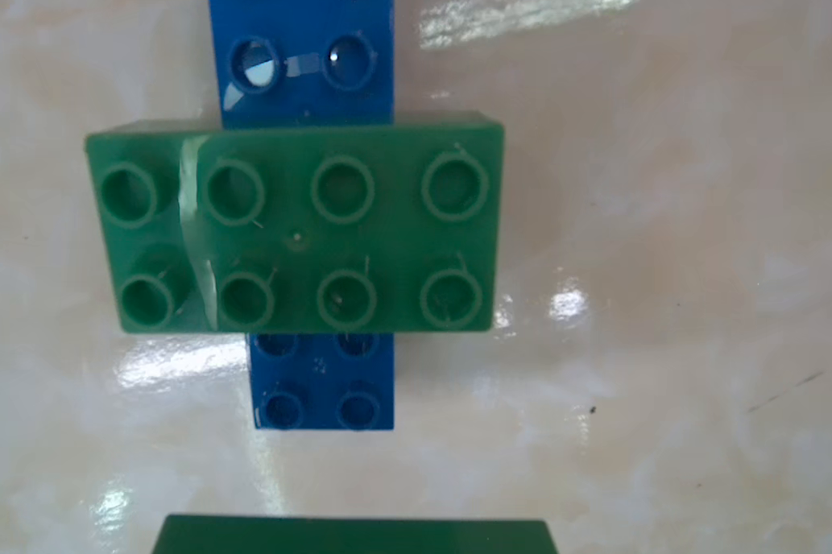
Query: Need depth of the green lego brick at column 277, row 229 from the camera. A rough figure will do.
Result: 8 centimetres
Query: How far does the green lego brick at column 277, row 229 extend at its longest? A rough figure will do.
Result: 6 centimetres
